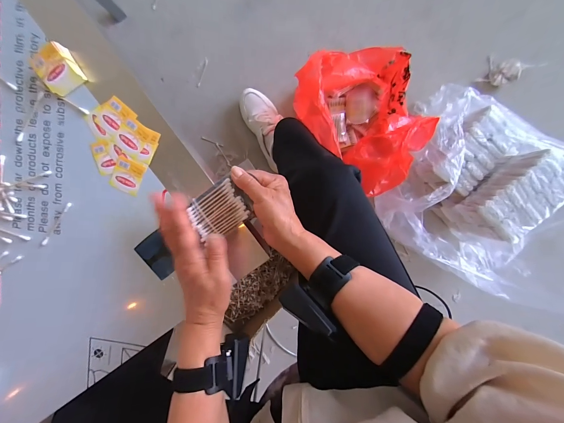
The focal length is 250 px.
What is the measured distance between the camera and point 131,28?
72.8 centimetres

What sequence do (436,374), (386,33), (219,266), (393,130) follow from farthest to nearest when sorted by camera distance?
(386,33), (393,130), (219,266), (436,374)

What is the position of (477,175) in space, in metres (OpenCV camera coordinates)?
(0.478, -0.089, 0.623)

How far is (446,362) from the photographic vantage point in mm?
222

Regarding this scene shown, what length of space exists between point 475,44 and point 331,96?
17.69 inches

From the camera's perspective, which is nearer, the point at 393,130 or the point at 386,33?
the point at 393,130

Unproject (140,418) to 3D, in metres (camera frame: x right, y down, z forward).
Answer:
(-0.209, 0.305, 0.373)

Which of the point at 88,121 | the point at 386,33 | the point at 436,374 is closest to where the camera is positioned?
the point at 436,374

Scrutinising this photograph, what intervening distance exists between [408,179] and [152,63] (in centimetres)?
80.6

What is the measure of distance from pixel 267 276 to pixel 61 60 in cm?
64.0

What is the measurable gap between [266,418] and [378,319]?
20.8 centimetres

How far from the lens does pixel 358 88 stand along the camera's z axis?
26.49 inches

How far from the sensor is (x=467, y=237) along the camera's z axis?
73.3cm

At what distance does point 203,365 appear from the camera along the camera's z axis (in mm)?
279

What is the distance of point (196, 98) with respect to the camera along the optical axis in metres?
0.765

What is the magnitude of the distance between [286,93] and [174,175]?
1.830 feet

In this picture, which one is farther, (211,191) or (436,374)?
(211,191)

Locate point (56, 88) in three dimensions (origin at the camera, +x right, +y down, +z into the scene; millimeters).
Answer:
(-282, -154, 317)

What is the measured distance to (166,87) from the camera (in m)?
0.754

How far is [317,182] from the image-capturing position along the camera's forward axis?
0.378 meters

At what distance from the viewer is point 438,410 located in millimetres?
211

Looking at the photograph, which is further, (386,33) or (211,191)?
(386,33)

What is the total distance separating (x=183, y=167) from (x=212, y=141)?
0.474 m
